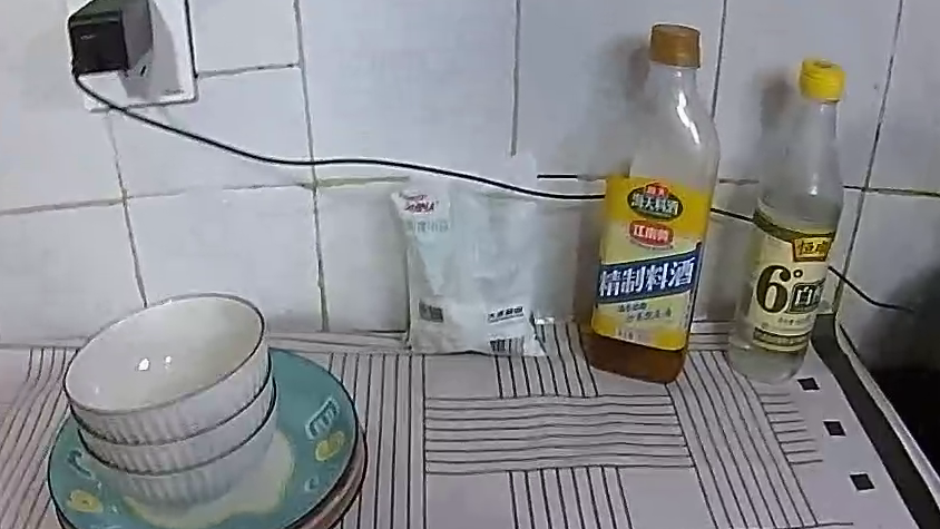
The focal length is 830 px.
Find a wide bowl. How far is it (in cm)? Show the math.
Location: (192, 354)
Edge pixels: (71, 404), (264, 340)
Span in the image = √((264 − 71)² + (404 − 340)²) = 203 px
Physical span ≈ 11.8 cm
Depth = focal length × physical span / span in the image = 830 × 11.8 / 203 = 48.2 cm
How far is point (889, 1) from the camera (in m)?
0.51
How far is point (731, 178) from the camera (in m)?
0.61
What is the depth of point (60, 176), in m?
0.61
